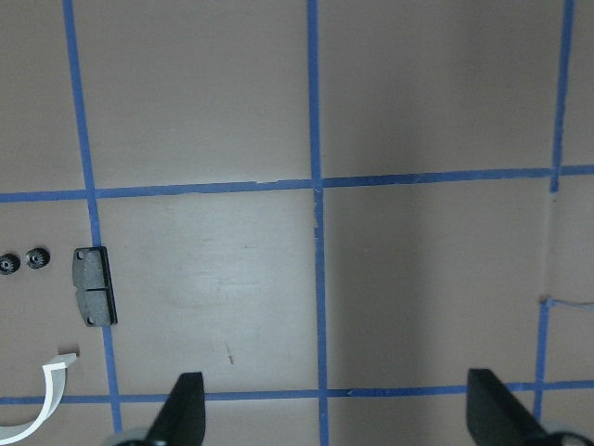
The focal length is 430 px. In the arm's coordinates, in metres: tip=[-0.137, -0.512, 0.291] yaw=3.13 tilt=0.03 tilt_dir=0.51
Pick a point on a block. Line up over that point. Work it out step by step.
Block: at (96, 286)
Spot straight below the gripper: (320, 242)
Gap right in the image ≈ -0.242 m
Gap up in the image ≈ -0.041 m
Image right, in the arm's axes = (cos(yaw), sin(yaw)) = (cos(3.13), sin(3.13)) = (-1.000, 0.012)
Image up, in the arm's axes = (-sin(yaw), cos(yaw)) = (-0.012, -1.000)
Move = gap right × image right + gap up × image up = -0.242 × (-1.000, 0.012) + (-0.041) × (-0.012, -1.000) = (0.242, 0.038) m
Goal = tip + move = (-0.137, -0.512) + (0.242, 0.038) = (0.105, -0.474) m
Length of the move = √(0.242² + 0.038²) = 0.245 m
Lined up already (within 0.02 m)? 0.245 ≥ 0.02, so no
